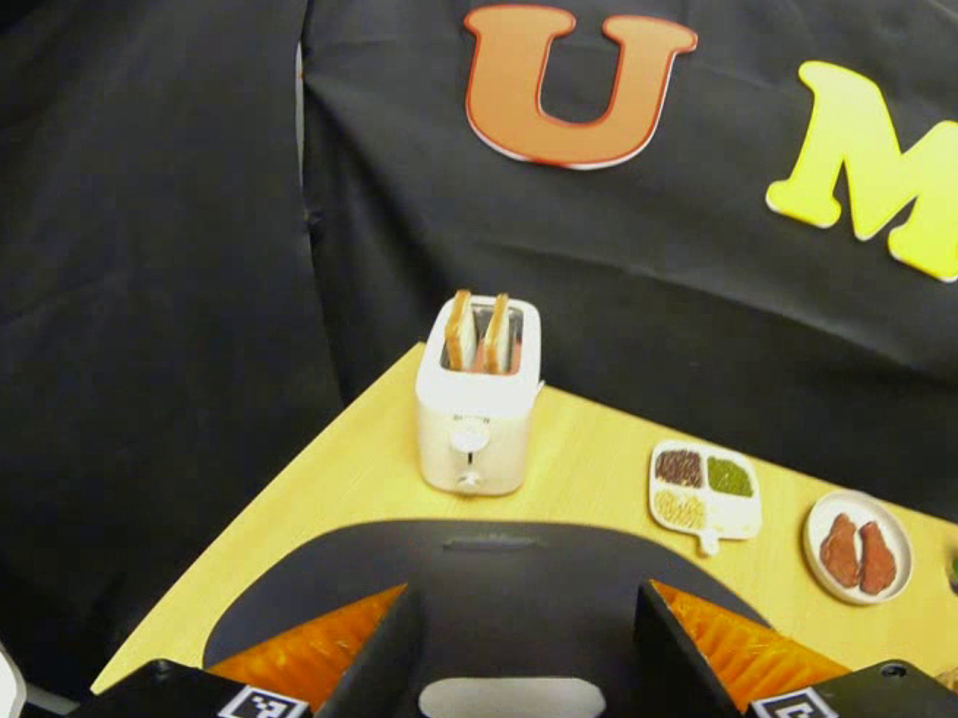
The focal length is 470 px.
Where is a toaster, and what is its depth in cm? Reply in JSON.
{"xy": [473, 405], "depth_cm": 39.6}
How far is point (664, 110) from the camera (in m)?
0.473
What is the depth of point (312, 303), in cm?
76.2
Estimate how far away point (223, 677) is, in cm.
6.6
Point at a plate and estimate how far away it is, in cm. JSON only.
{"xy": [857, 503], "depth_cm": 52.1}
